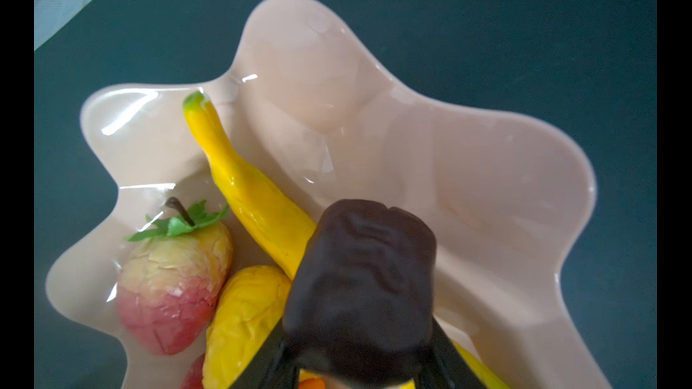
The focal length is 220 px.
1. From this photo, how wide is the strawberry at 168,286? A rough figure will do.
It measures about 5 centimeters.
